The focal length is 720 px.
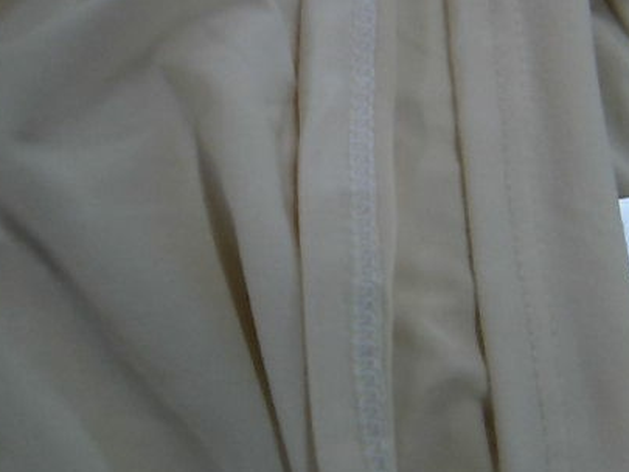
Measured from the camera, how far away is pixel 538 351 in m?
0.179

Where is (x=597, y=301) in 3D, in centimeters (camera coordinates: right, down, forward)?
(7.0, 1.6, 18.0)

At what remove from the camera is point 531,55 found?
191mm

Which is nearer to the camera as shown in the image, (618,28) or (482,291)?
(482,291)

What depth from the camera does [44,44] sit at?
0.601 ft

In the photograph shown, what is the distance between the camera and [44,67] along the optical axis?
0.183 m

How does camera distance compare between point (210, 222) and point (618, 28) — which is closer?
point (210, 222)

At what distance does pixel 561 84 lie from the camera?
0.190 metres

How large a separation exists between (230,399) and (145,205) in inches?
2.06

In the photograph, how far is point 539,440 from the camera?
17.6cm

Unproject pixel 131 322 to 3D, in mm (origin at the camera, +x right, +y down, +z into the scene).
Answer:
(-45, 21, 176)

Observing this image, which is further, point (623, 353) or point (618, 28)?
point (618, 28)

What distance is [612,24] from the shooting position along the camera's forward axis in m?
0.208

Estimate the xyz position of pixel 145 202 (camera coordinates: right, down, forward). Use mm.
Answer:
(-43, -8, 180)

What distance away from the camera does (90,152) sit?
18.2 centimetres

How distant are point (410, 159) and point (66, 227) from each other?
9.0 centimetres

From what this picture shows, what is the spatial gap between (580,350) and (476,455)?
0.037 metres

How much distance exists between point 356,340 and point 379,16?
3.42 inches

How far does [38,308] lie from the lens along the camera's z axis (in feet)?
0.585

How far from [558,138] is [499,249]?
34 mm
